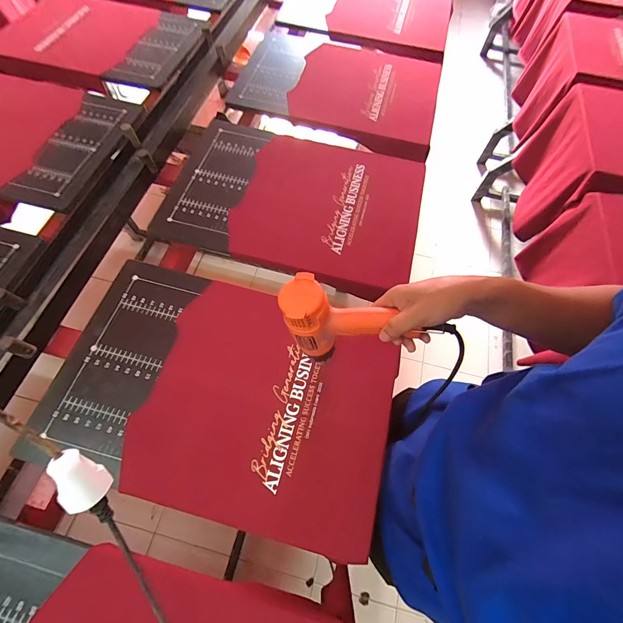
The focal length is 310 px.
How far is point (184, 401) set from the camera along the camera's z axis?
0.56 m

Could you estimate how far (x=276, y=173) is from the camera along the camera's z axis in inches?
32.42

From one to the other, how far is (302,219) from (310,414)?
0.45 m

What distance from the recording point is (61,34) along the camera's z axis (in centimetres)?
102.7

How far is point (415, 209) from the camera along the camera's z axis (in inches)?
31.91

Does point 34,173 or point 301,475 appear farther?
point 34,173

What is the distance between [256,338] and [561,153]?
117.4 cm

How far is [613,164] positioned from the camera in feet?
3.92

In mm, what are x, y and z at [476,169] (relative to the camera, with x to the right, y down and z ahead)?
(1125, -967, 2136)

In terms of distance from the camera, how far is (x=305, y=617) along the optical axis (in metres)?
0.45

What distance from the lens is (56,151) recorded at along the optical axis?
32.00 inches

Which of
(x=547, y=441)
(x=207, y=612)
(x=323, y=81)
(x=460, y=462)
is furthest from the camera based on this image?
(x=323, y=81)

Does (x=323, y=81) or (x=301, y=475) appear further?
(x=323, y=81)

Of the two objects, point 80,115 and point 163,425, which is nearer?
point 163,425

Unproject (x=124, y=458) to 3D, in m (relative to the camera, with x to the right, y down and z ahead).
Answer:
(-0.310, 0.243, 0.519)

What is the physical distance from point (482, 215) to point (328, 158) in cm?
159.4

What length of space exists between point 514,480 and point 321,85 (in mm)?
1204

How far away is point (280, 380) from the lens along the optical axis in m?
0.58

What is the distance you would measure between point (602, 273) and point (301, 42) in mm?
1202

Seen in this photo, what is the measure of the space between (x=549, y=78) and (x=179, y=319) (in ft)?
5.91

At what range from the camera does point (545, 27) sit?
5.158ft

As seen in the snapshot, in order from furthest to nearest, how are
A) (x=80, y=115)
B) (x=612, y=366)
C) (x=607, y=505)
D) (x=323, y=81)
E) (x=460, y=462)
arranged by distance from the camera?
(x=323, y=81) → (x=80, y=115) → (x=460, y=462) → (x=612, y=366) → (x=607, y=505)

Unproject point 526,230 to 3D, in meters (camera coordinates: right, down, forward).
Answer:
(0.797, -0.301, 1.160)
